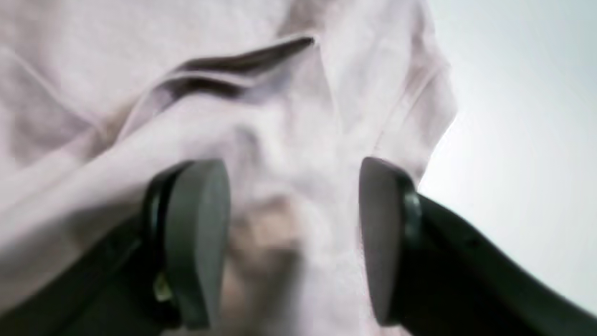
Need depth of point (x=540, y=160) from the camera.
A. 12.6 centimeters
B. 21.1 centimeters
B. 21.1 centimeters
Depth check: is point (x=33, y=232) in front of point (x=425, y=13) from the camera's point of view?
A. No
B. Yes
B. Yes
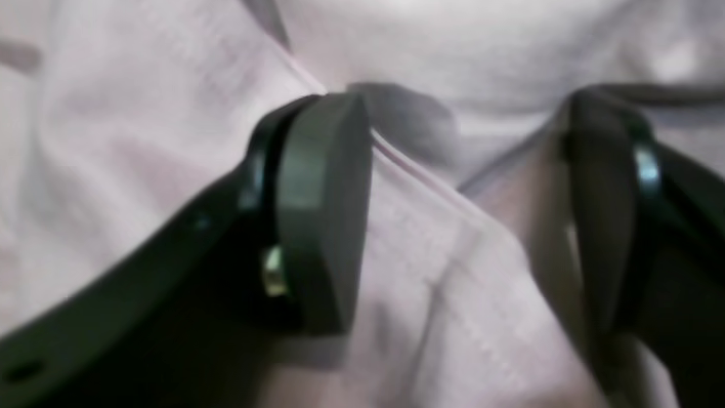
Need depth of point (x=690, y=319) from the camera.
A. 12.2 centimeters
B. 7.3 centimeters
B. 7.3 centimeters
Depth check: is point (x=4, y=360) in front of point (x=200, y=228) from the camera's point of view?
A. Yes
B. No
A. Yes
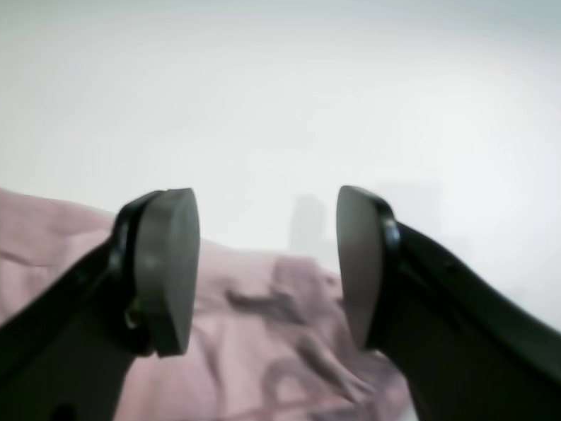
Need depth of point (x=296, y=151) from the camera.
A. 29.5 centimeters
B. 9.0 centimeters
C. 16.3 centimeters
D. 4.9 centimeters
A. 29.5 centimeters
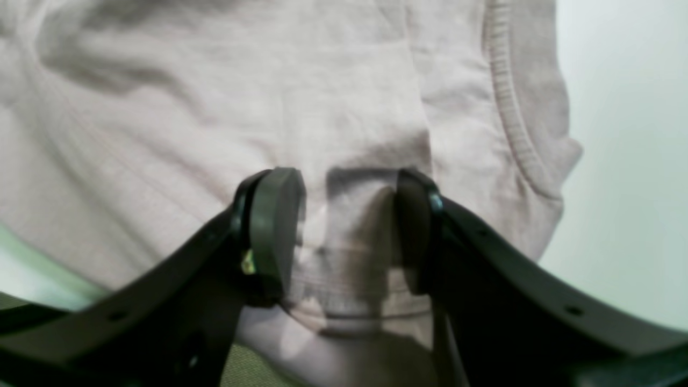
Need depth of point (x=619, y=284) from the camera.
A. 41.8 centimeters
B. 13.9 centimeters
C. 24.1 centimeters
B. 13.9 centimeters
